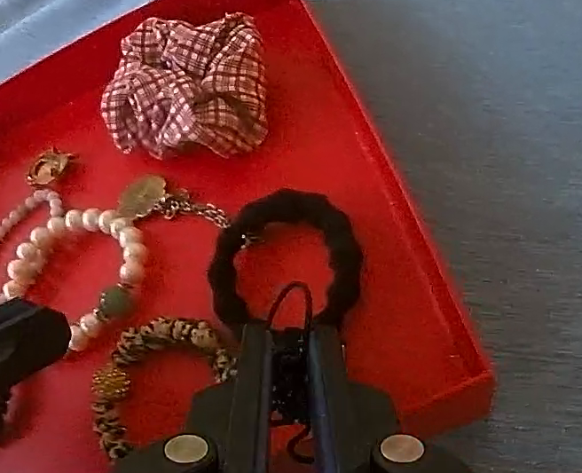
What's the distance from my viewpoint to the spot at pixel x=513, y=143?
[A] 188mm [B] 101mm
[A] 188mm
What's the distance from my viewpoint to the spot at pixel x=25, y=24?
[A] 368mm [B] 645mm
[A] 368mm
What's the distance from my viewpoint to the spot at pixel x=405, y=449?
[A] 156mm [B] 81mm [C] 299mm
[B] 81mm
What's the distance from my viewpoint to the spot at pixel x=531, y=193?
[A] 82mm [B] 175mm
[B] 175mm
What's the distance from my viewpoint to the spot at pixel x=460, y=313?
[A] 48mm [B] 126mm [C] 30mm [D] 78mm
[B] 126mm
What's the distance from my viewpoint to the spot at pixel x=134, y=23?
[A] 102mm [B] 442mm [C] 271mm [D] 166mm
[C] 271mm
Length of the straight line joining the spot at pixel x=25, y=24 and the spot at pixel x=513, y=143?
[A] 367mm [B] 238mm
[A] 367mm
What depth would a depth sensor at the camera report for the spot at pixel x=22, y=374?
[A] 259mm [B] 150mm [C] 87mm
[B] 150mm
